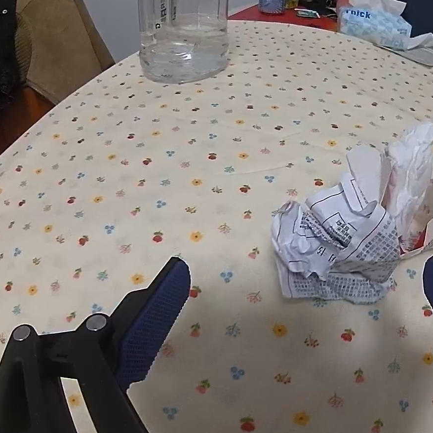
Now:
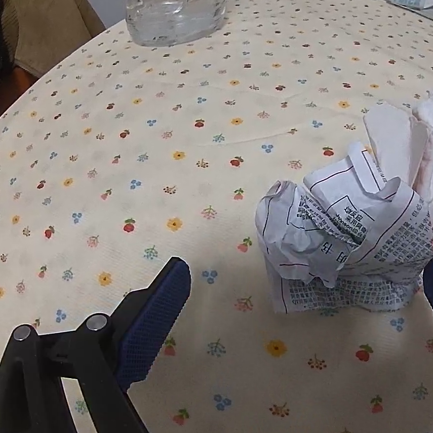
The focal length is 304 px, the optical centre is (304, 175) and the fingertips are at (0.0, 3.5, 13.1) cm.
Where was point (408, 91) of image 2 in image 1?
[388, 130]
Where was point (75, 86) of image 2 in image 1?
[94, 114]
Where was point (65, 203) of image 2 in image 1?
[97, 216]
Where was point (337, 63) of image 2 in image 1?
[327, 106]
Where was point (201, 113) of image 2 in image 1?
[213, 147]
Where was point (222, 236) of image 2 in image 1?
[236, 246]
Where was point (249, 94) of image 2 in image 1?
[252, 132]
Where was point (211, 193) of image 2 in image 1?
[225, 213]
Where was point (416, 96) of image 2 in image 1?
[394, 134]
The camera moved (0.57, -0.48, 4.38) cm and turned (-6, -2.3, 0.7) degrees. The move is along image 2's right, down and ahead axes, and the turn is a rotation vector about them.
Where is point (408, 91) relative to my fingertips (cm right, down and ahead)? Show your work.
Same point in image 1: (388, 130)
Lens distortion: too large to triangulate
Depth ≈ 25.2 cm
Right of the camera ≈ 9.2 cm
Down from the camera ≈ -7.5 cm
Offset = (right, down, depth) − fingertips = (9.2, -7.5, 25.2) − (0.0, 3.5, 13.1) = (9.2, -11.0, 12.1) cm
Between the fingers? no
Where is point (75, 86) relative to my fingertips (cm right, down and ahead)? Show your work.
Same point in image 1: (94, 114)
Lens distortion: too large to triangulate
Depth ≈ 22.3 cm
Right of the camera ≈ -22.2 cm
Down from the camera ≈ -8.6 cm
Offset = (right, down, depth) − fingertips = (-22.2, -8.6, 22.3) − (0.0, 3.5, 13.1) = (-22.2, -12.1, 9.2) cm
Between the fingers? no
